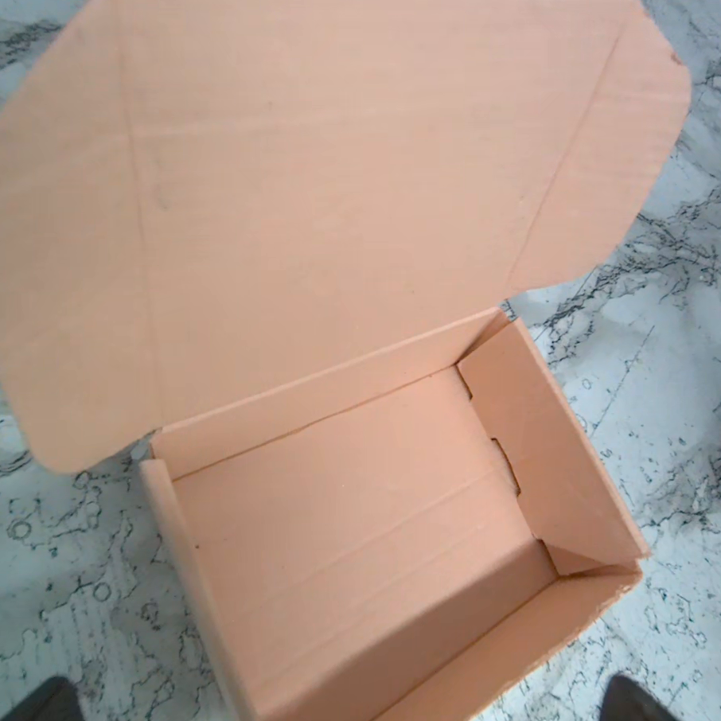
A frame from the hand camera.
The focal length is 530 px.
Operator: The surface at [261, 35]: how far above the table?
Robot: 127 millimetres.
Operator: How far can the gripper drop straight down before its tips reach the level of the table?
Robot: 90 millimetres.
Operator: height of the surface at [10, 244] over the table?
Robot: 108 millimetres.
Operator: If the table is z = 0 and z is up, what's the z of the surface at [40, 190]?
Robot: 113 millimetres.
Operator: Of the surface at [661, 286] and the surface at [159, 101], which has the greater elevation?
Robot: The surface at [159, 101].
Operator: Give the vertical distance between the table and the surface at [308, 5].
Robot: 131 millimetres.
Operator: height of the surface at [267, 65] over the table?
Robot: 123 millimetres.
